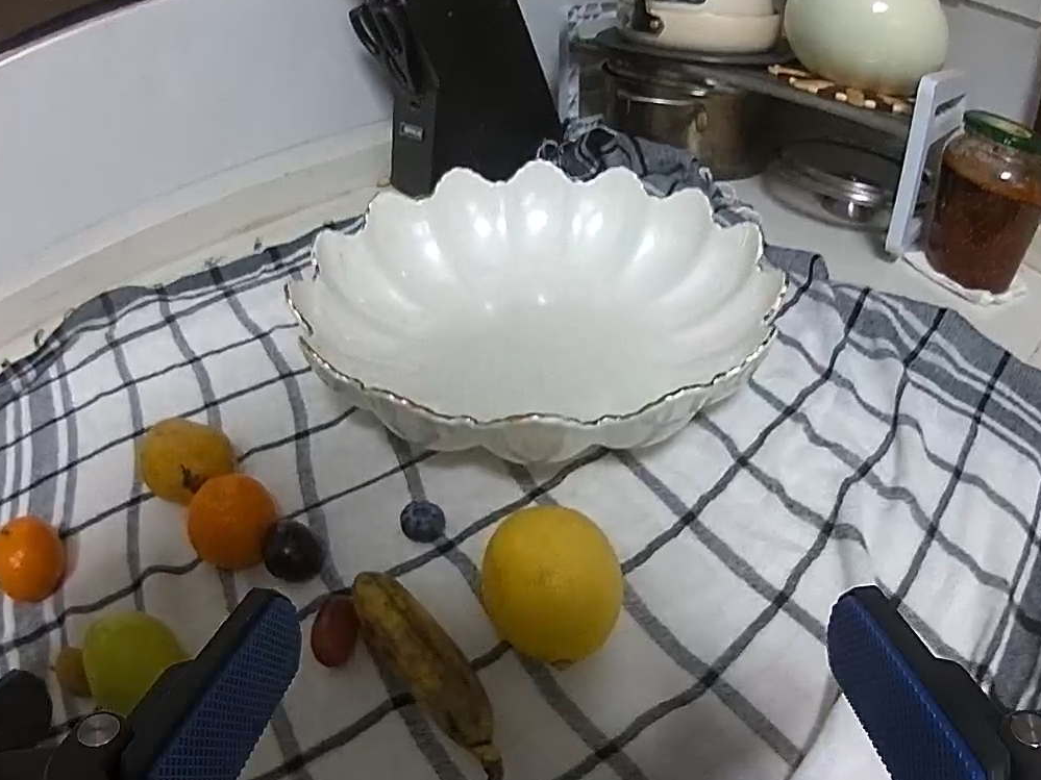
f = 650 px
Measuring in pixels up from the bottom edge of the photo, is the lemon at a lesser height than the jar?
yes
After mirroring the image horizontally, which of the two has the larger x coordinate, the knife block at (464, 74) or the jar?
the knife block
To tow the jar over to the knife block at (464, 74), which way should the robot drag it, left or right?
left
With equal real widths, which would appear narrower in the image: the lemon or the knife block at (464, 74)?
the knife block
